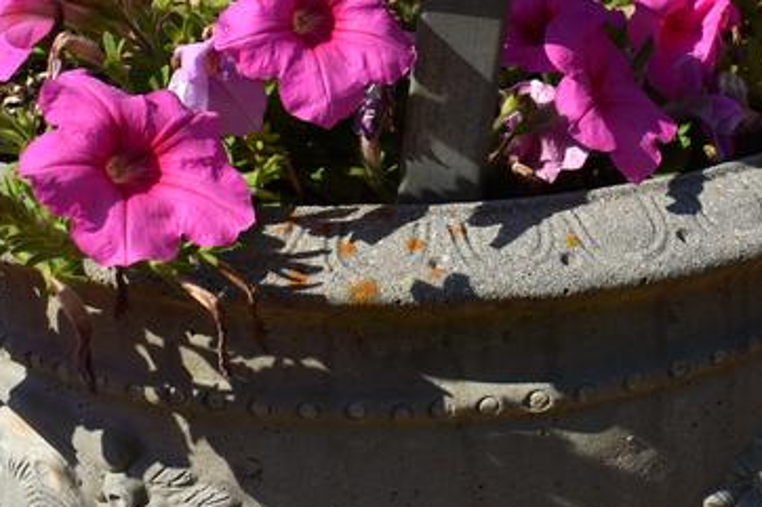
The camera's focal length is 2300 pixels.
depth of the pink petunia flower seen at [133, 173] Approx. 75.0 cm
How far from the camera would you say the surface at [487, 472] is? Approx. 80.8 cm
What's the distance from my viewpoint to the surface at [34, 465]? Approx. 84.0 cm
